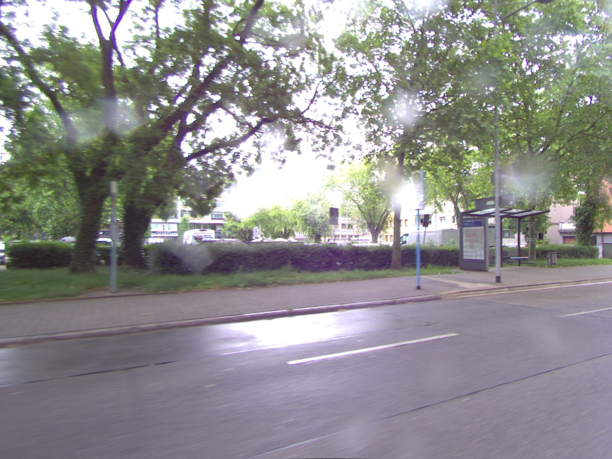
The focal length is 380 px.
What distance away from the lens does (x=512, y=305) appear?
330 inches

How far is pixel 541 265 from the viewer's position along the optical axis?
17667 millimetres

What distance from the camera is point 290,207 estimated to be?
70.5 metres

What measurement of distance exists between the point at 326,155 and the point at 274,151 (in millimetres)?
4909

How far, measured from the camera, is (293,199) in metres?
70.2

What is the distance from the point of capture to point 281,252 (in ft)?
49.1

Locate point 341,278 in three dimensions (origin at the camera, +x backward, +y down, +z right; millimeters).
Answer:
(-12770, 1604, 1235)

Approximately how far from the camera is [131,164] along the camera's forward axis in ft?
36.7

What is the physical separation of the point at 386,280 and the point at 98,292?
8188mm

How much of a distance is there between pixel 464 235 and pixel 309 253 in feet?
24.3

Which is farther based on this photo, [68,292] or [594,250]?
[594,250]

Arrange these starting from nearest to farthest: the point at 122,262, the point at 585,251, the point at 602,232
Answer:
the point at 122,262, the point at 585,251, the point at 602,232

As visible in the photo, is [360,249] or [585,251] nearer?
[360,249]

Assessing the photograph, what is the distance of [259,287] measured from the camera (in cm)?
1092

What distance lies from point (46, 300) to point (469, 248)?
1560 cm

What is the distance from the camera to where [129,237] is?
17.0 m

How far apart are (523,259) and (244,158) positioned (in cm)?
1887

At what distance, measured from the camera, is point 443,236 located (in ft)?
72.0

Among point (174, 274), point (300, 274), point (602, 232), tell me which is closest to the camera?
point (174, 274)

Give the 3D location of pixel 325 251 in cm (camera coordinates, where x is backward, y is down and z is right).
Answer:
(-1593, 90, 85)

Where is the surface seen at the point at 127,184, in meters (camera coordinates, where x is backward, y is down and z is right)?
(-10.76, -1.19, -4.91)

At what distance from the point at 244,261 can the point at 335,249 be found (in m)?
4.09

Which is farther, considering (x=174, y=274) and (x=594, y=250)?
(x=594, y=250)
